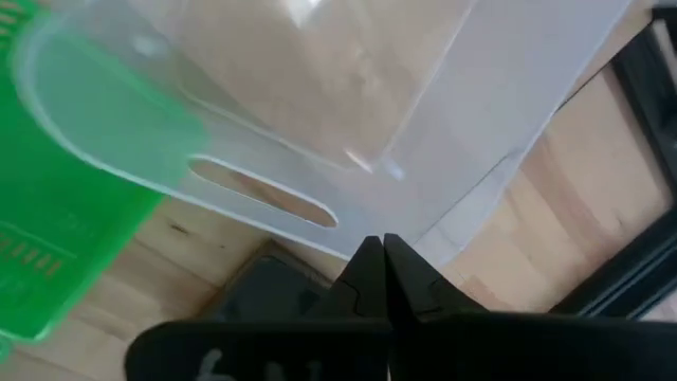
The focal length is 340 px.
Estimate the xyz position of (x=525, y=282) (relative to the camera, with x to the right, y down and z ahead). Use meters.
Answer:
(0.180, 0.089, 0.336)

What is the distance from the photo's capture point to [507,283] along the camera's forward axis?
1.086 ft

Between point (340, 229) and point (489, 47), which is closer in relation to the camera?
point (489, 47)

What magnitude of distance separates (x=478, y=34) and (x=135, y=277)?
0.271 m

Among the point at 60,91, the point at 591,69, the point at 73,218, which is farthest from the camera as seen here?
the point at 591,69

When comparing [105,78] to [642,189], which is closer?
[105,78]

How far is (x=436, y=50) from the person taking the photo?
18.9cm

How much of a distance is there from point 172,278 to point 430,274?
0.228 metres

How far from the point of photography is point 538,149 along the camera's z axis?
0.269m

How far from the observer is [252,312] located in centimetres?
24.1

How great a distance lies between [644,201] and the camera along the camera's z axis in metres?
0.321

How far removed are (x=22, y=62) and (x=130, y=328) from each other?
19.0cm

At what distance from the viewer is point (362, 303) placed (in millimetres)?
64

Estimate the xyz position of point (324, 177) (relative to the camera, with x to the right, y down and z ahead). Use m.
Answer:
(-0.013, -0.010, 0.238)

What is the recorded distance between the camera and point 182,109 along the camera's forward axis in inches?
7.69

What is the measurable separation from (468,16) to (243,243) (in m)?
0.204

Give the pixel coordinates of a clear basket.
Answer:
[349, 96]

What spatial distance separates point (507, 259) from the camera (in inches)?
12.45
